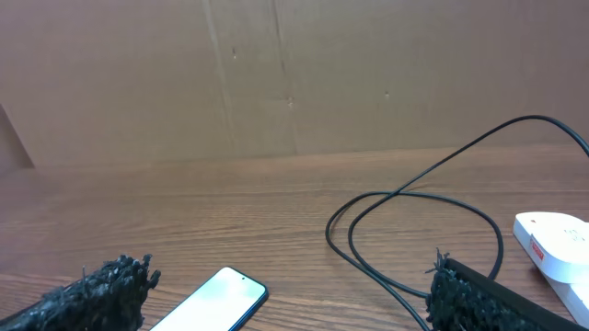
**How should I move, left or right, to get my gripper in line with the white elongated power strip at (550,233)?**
Right.

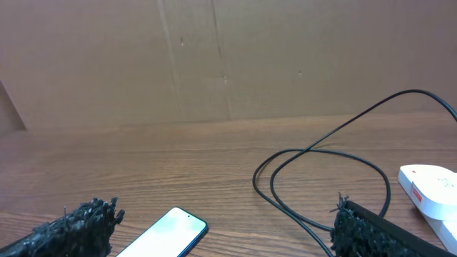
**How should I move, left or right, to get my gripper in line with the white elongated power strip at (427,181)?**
Right.

